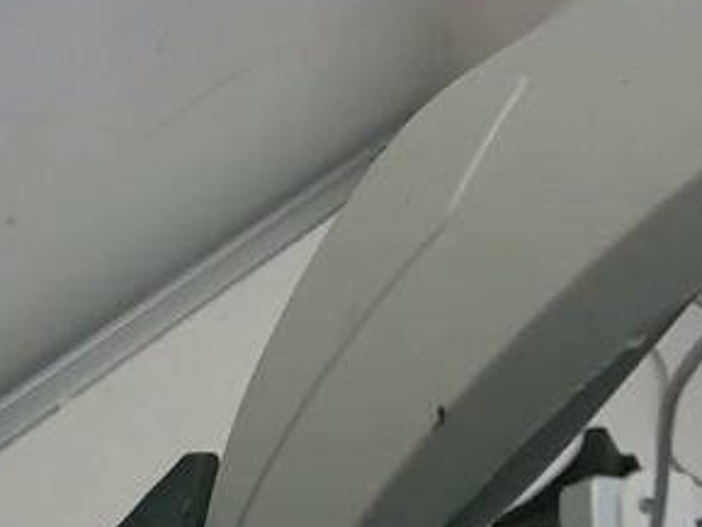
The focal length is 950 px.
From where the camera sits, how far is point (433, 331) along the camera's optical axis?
0.234 ft

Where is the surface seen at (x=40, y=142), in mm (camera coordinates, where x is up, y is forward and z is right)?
(93, 737, -241)

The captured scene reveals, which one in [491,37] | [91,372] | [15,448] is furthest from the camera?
[491,37]

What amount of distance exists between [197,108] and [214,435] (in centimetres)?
28.6

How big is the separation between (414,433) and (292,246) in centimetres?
86.7

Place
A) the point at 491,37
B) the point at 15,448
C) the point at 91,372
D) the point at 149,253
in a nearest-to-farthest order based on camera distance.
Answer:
the point at 15,448 → the point at 91,372 → the point at 149,253 → the point at 491,37

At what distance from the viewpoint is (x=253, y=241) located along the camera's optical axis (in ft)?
3.114

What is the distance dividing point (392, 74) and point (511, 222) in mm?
964

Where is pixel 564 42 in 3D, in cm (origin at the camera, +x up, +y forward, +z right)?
(1.8, 8.0, 1.7)

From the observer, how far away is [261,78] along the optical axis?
34.64 inches

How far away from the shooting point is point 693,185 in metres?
0.062

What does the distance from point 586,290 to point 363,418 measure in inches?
0.78

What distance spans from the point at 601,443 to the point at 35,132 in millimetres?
499

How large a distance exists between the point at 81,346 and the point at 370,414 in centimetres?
83.8

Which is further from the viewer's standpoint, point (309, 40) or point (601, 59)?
point (309, 40)

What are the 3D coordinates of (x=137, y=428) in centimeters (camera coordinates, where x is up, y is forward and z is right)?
(-14.0, 78.5, -18.1)

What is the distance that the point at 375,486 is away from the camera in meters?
0.070

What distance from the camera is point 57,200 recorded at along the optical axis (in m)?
0.778

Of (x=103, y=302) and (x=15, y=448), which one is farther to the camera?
(x=103, y=302)

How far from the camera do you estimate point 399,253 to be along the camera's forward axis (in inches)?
3.10

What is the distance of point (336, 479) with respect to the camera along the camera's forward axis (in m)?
0.073

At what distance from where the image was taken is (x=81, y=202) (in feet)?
2.623
